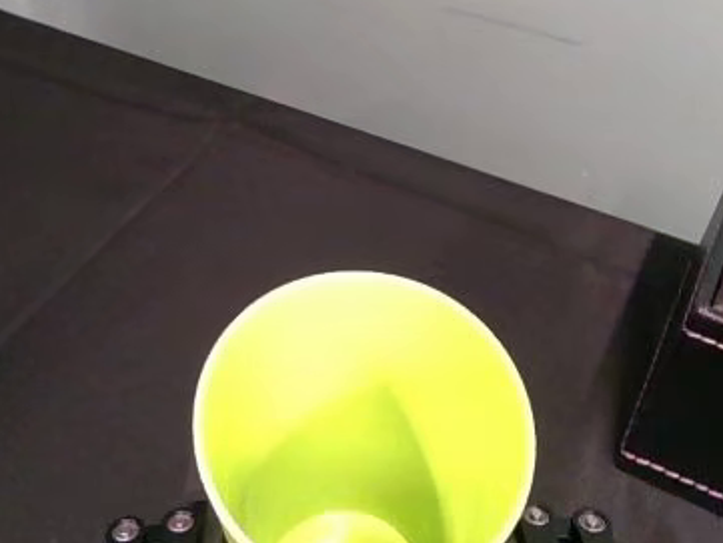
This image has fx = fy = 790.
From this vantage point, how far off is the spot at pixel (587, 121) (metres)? about 0.697 metres
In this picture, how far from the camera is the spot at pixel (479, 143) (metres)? about 0.764 metres
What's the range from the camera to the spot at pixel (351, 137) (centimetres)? about 47.0 centimetres
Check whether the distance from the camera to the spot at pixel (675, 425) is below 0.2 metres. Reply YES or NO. NO
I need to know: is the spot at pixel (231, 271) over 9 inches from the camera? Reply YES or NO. YES
